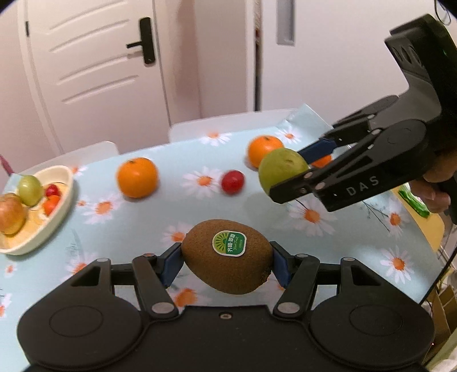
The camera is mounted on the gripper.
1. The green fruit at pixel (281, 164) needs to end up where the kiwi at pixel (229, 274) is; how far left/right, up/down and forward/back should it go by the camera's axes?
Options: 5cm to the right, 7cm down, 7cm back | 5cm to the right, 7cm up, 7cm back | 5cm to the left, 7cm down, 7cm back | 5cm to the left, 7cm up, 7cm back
5cm to the left, 7cm down, 7cm back
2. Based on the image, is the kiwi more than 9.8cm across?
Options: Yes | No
No
